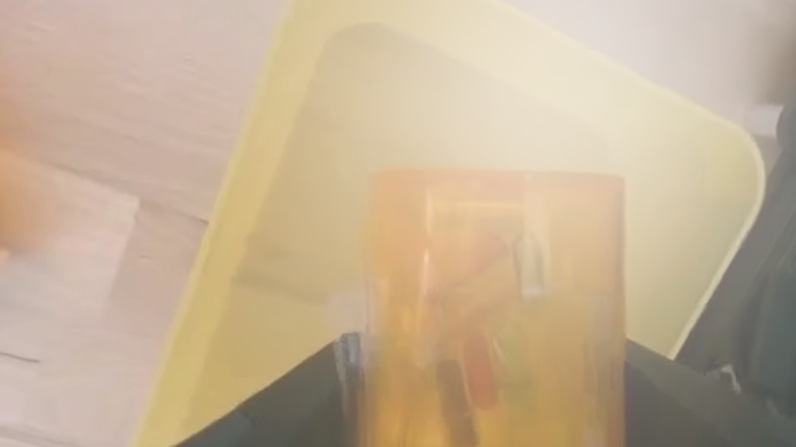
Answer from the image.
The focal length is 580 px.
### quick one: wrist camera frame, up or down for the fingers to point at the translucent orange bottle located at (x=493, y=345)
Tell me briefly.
It has to go up to point at the translucent orange bottle located at (x=493, y=345).

